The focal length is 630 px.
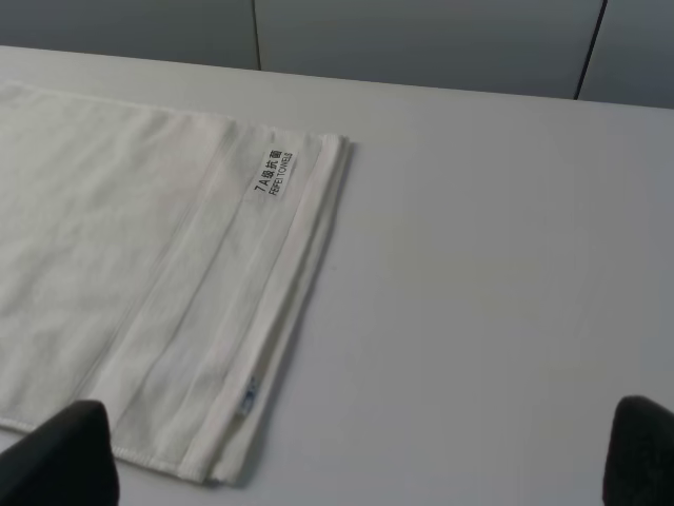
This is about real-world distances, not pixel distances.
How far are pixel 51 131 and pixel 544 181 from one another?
18.06 inches

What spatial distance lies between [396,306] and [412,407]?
8.3 centimetres

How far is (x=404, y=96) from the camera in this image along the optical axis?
65.2 centimetres

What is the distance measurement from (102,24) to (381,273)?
0.555 m

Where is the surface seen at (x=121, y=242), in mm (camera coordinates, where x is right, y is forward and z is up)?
(-170, 509, 12)

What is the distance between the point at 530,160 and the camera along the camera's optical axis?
22.92 inches

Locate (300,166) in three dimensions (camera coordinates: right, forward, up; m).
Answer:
(-0.031, 0.575, 0.083)

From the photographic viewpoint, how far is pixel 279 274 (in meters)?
0.486

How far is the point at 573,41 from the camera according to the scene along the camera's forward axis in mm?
732

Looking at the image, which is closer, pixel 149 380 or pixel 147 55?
pixel 149 380

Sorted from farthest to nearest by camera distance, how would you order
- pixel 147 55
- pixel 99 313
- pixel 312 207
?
pixel 147 55, pixel 312 207, pixel 99 313

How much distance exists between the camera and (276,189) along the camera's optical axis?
0.554 metres

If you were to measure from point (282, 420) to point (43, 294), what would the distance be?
0.208 metres

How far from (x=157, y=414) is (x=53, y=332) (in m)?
0.106

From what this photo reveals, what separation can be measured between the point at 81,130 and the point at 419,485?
0.449 m

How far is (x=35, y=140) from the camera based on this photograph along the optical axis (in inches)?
23.49

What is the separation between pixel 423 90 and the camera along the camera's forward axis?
0.659 metres

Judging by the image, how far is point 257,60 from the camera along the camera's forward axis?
817mm

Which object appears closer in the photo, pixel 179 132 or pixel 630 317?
pixel 630 317

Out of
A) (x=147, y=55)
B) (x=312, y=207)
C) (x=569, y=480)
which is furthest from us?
(x=147, y=55)

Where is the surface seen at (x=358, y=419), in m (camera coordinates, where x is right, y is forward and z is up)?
(0.015, 0.409, -0.104)

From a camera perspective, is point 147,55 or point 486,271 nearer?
point 486,271

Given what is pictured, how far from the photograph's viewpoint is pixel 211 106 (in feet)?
2.089
